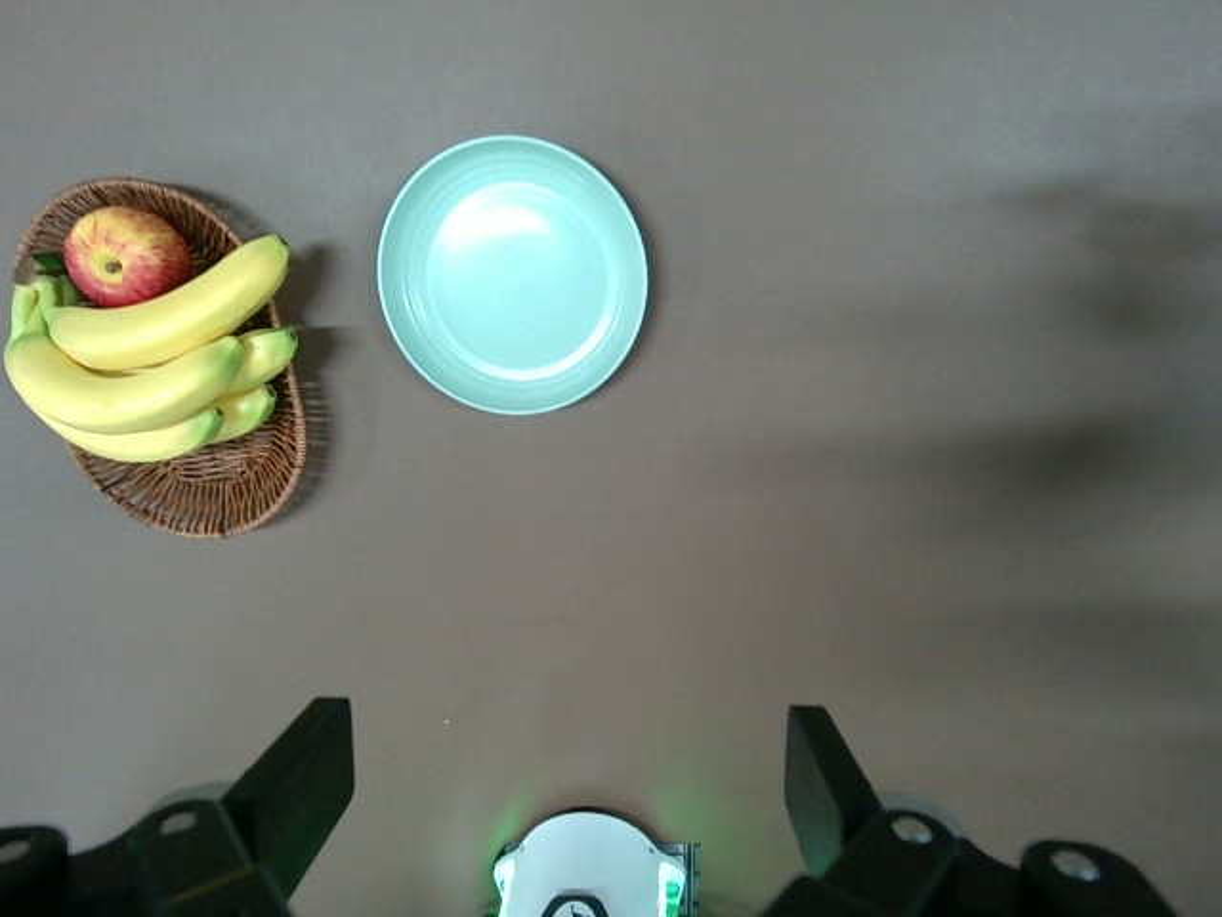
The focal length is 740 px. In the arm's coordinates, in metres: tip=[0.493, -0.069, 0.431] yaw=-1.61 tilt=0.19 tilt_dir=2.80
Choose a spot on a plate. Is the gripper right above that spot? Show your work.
Plate: at (512, 274)
Where the gripper would land: (635, 396)
Error right in the picture ≈ -0.091 m
Error up in the picture ≈ 0.095 m
Picture right, in the arm's axes = (cos(yaw), sin(yaw)) = (cos(-1.61), sin(-1.61)) = (-0.039, -0.999)
Picture up, in the arm's axes = (-sin(yaw), cos(yaw)) = (0.999, -0.039)
Move = error right × picture right + error up × picture up = -0.091 × (-0.039, -0.999) + 0.095 × (0.999, -0.039) = (0.098, 0.087) m
New position = tip + move = (0.493, -0.069) + (0.098, 0.087) = (0.591, 0.018) m
Distance to move = √(0.098² + 0.087²) = 0.131 m
Lined up (within 0.02 m)? 0.131 ≥ 0.02, so no
